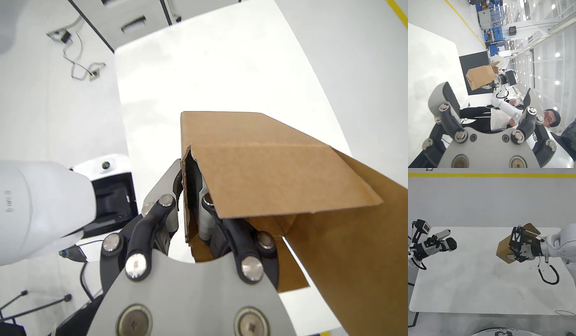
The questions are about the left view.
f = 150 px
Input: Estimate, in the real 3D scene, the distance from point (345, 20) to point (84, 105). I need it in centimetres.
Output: around 231.9 centimetres
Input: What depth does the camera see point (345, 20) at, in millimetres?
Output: around 1048 millimetres
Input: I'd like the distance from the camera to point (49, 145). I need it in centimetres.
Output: around 130.2 centimetres
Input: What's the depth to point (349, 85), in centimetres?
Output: around 98.4 centimetres
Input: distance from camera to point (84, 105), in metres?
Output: around 1.308 metres
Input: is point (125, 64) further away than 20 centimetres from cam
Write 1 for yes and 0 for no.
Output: 1
